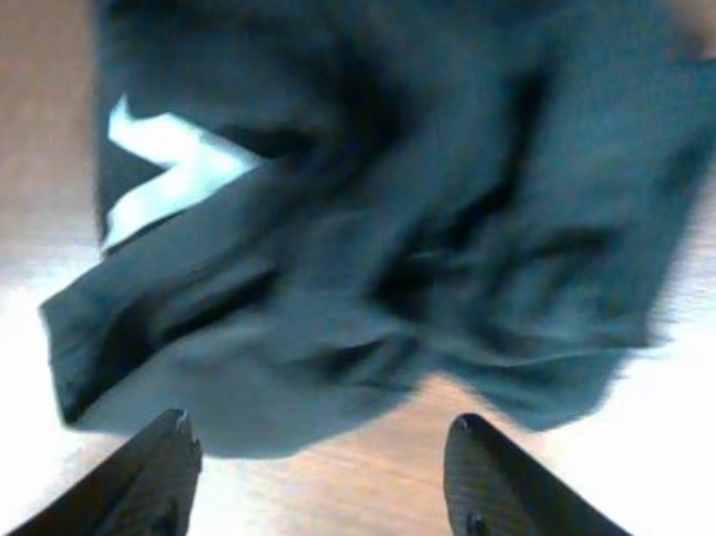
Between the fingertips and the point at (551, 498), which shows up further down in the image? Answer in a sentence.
In the image, the point at (551, 498) appears further down.
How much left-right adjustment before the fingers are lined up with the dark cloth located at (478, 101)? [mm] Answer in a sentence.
The TCP must translate sideways to align with the dark cloth located at (478, 101), by 54 mm right.
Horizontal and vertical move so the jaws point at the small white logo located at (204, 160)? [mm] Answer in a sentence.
The planar move that aligns the end effector with the small white logo located at (204, 160) is 42 mm left and 13 mm up.
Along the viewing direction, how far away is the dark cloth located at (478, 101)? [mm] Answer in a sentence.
The dark cloth located at (478, 101) appears at a camera distance of 189 mm.
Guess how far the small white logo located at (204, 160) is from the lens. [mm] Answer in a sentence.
The small white logo located at (204, 160) appears at a camera distance of 199 mm.
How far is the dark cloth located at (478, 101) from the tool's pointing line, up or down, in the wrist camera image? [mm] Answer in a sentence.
The up/down move of the end effector in its own frame that lines it up with the dark cloth located at (478, 101) is 34 mm up.
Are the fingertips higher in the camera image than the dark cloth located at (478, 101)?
No.
